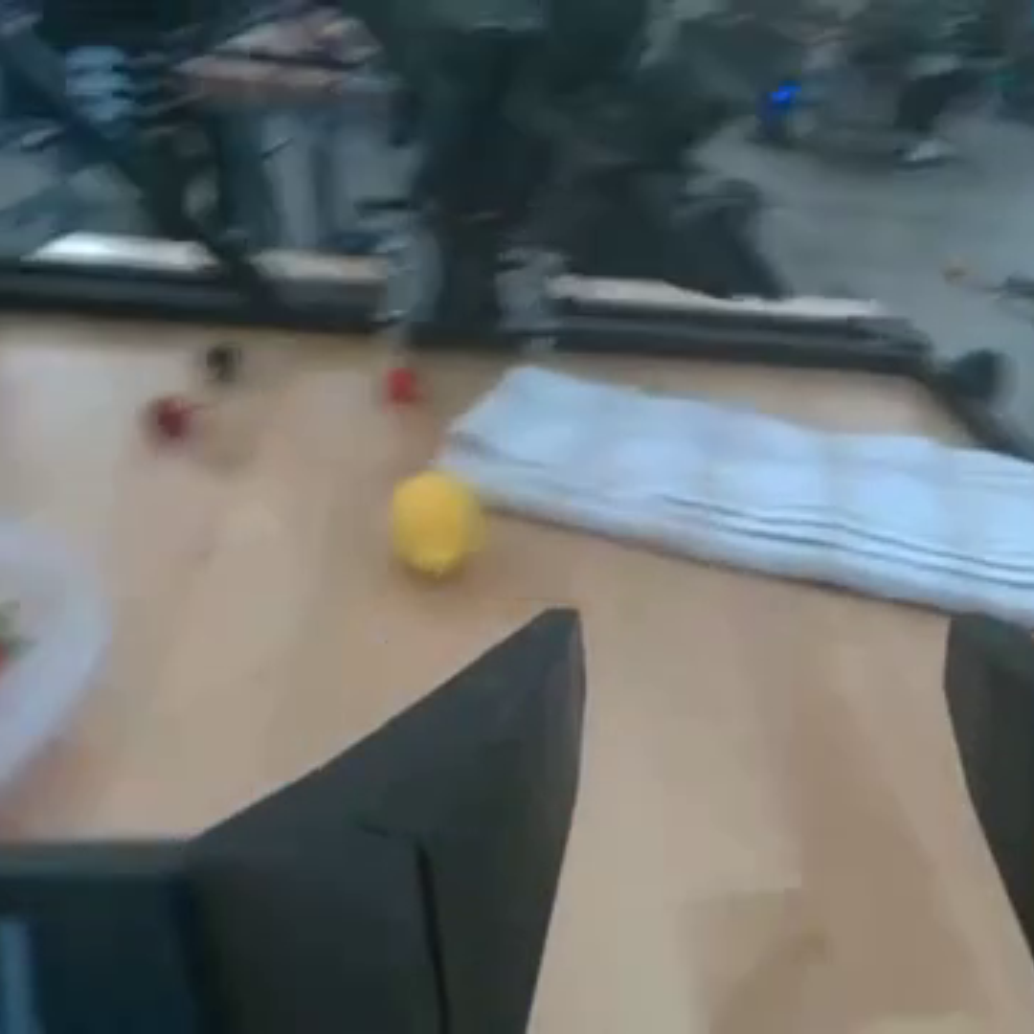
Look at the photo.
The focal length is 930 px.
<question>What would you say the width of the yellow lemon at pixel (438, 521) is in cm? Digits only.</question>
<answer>4.1</answer>
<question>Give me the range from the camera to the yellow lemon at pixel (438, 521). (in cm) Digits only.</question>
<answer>42.6</answer>
